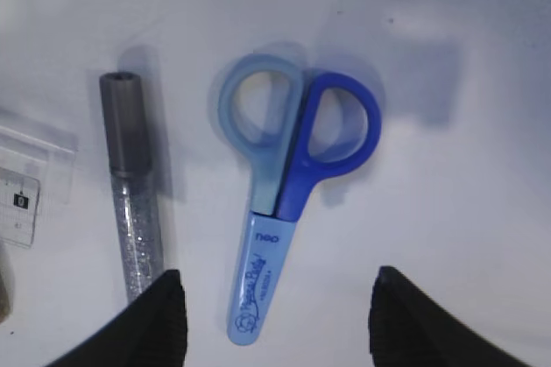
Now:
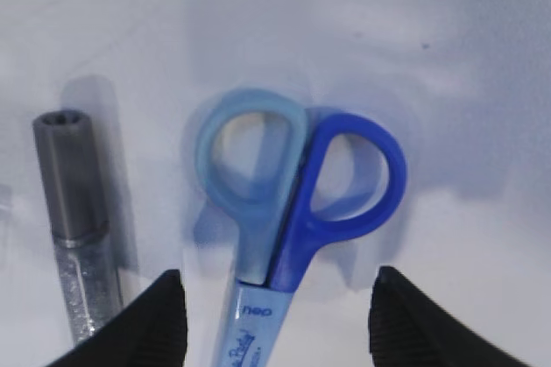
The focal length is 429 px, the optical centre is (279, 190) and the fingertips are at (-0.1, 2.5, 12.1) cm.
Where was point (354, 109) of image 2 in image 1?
[340, 69]
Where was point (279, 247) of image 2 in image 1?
[284, 184]
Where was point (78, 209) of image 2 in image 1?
[130, 147]
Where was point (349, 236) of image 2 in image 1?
[339, 172]
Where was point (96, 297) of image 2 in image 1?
[141, 222]
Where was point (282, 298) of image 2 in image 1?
[287, 226]
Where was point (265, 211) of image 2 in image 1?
[273, 154]
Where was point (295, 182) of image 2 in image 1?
[295, 130]
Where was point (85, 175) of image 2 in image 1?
[135, 121]
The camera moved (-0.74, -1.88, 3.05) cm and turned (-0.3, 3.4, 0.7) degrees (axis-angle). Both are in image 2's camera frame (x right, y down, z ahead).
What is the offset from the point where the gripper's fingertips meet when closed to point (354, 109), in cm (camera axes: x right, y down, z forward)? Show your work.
In image 1: (340, 69)
Lens distortion: small
Corrected for the turn = (340, 69) rotated by (0.3, -3.4, -0.7) degrees = (313, 67)
Shift in y = 67 − 109 = -42 px
Pixels from centre = 67 − 190 = -123 px
Depth = (focal length × move down − pixels from centre × move ahead) ÷ shift = (429 × (-1.88) − (-123) × 3.05) ÷ (-42) = (-806.52 − (-375.15)) ÷ (-42) = -431.37 ÷ (-42) = 10.3 cm
Right of the camera = (x − centre x) × depth ÷ focal length = (354 − 279) × 10.3 ÷ 429 = 1.8 cm
Down from the camera = (y − centre y) × depth ÷ focal length = (109 − 190) × 10.3 ÷ 429 = -1.9 cm
From the fingertips = (right, down, depth) − fingertips = (1.8, -1.9, 10.3) − (-0.1, 2.5, 12.1) = (1.9, -4.4, -1.8) cm
Between the fingers? no
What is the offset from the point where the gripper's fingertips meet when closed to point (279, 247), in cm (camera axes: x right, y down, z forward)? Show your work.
In image 1: (284, 184)
Lens distortion: small
Corrected for the turn = (284, 184) rotated by (0.3, -3.4, -0.7) degrees = (258, 182)
Shift in y = 182 − 247 = -65 px
Pixels from centre = 182 − 190 = -8 px
Depth = (focal length × move down − pixels from centre × move ahead) ÷ shift = (429 × (-1.88) − (-8) × 3.05) ÷ (-65) = (-806.52 − (-24.4)) ÷ (-65) = -782.12 ÷ (-65) = 12.0 cm
Right of the camera = (x − centre x) × depth ÷ focal length = (279 − 279) × 12.0 ÷ 429 = 0.0 cm
Down from the camera = (y − centre y) × depth ÷ focal length = (247 − 190) × 12.0 ÷ 429 = 1.6 cm
From the fingertips = (right, down, depth) − fingertips = (0.0, 1.6, 12.0) − (-0.1, 2.5, 12.1) = (0.1, -0.9, -0.1) cm
Between the fingers? yes
